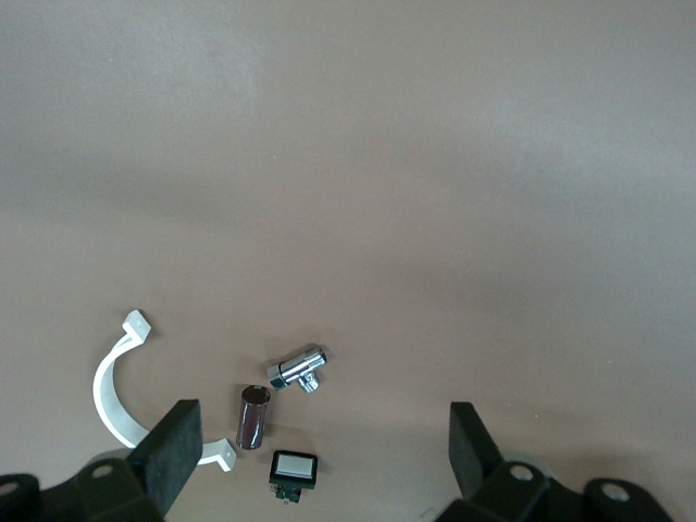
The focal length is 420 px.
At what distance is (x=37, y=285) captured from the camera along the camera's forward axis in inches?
15.65

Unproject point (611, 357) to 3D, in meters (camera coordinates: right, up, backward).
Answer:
(0.275, -0.097, -0.441)

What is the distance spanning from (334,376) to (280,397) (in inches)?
2.51

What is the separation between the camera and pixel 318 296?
0.408 meters

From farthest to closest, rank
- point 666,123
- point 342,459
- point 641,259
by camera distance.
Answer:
point 342,459, point 641,259, point 666,123

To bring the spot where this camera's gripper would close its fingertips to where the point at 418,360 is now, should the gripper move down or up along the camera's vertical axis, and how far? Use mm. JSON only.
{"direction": "down", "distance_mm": 36}

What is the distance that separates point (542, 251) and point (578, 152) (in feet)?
0.305

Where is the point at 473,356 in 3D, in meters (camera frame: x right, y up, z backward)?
(0.127, -0.094, -0.436)

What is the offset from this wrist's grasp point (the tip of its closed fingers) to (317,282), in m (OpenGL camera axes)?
(-0.023, 0.046, -0.239)

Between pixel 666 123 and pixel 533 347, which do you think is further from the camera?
pixel 533 347

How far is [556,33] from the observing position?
33.3 centimetres

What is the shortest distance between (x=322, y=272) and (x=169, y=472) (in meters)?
0.282

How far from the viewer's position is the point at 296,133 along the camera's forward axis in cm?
35.5

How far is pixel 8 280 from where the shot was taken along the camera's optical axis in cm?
39.5

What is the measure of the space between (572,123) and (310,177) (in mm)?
229

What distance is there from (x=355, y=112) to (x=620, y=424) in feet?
1.472

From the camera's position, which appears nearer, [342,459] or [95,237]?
[95,237]

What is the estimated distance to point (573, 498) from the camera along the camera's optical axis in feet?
0.335

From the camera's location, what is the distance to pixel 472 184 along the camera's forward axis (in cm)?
37.4

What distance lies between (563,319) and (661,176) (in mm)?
156

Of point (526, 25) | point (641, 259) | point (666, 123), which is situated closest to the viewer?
point (526, 25)

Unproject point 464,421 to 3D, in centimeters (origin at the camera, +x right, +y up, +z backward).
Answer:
(3.6, -5.0, -13.4)

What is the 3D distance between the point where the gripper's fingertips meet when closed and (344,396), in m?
0.296

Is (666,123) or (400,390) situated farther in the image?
(400,390)

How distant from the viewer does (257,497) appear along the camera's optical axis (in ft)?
1.635

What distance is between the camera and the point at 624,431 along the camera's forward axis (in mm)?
477

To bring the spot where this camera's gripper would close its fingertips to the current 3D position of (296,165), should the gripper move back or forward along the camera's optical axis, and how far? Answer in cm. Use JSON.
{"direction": "forward", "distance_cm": 20.0}
